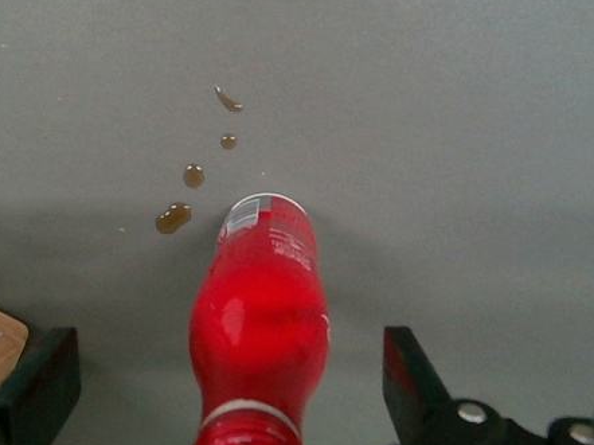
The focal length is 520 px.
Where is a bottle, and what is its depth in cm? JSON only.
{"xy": [258, 327], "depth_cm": 16.4}
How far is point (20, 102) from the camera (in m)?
0.28
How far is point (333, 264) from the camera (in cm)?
29.8
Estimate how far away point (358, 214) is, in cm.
29.2
